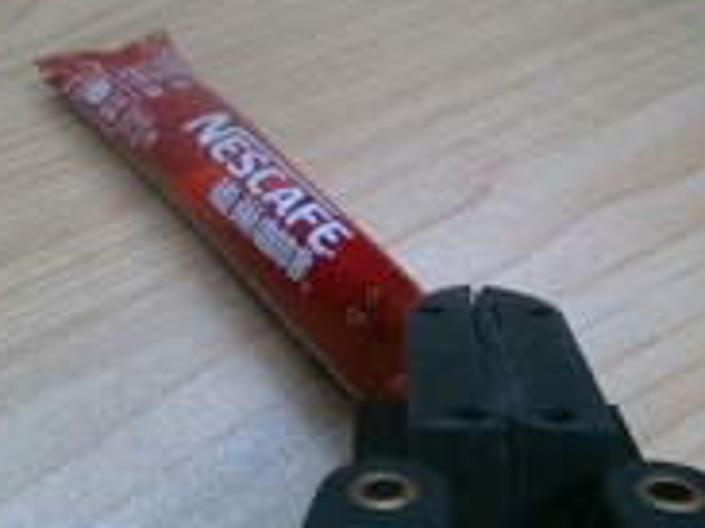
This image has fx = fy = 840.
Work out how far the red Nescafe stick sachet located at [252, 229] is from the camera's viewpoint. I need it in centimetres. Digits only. 11.7
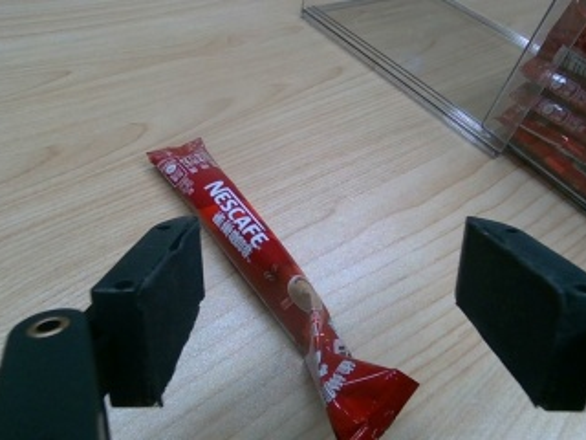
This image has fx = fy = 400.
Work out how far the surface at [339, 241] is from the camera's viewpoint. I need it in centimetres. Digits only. 16.9
